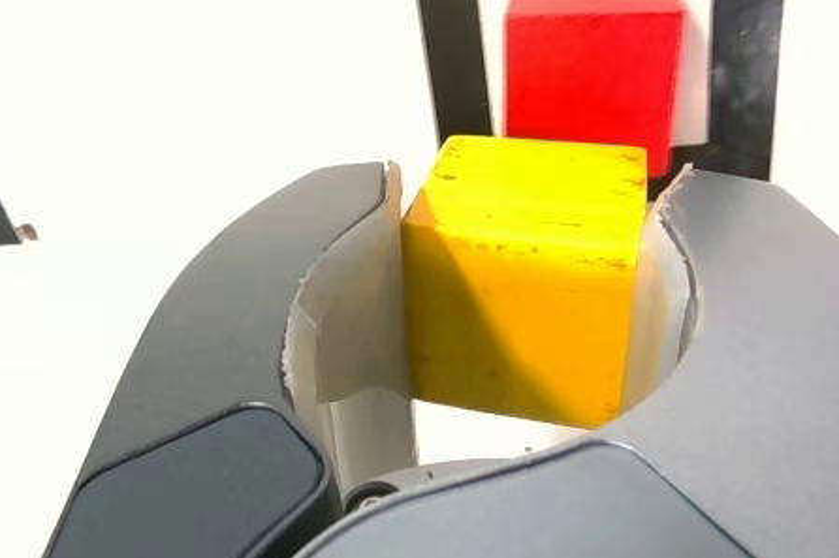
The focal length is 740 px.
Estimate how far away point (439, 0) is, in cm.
20.8
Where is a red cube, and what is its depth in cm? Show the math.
Pixel: (589, 42)
Edge pixels: (507, 59), (677, 78)
Size in the image = sqrt((677 - 507)^2 + (78 - 59)^2) = 171 px
True size ≈ 3.8 cm
Distance from the camera = focal length * true size / size in the image = 740 * 3.8 / 171 = 16.4 cm
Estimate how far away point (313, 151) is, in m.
0.24
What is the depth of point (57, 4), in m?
0.23
